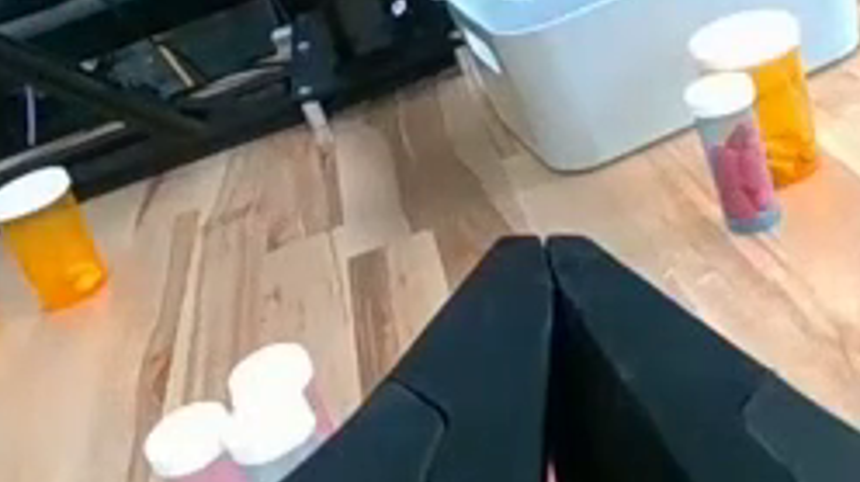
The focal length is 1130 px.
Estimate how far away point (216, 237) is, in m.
0.624
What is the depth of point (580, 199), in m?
0.524
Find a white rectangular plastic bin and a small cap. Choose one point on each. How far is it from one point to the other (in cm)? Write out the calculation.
White rectangular plastic bin: at (584, 67), depth ≈ 52.4 cm
Small cap: at (754, 36), depth ≈ 48.0 cm
Gap across the image ≈ 6.9 cm
Depth gap = 52.4 - 48.0 = 4.4 cm
Total distance = √(gap across the image² + depth gap²) = √(6.9² + 4.4²) = 8.2 cm
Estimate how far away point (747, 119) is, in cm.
43.4
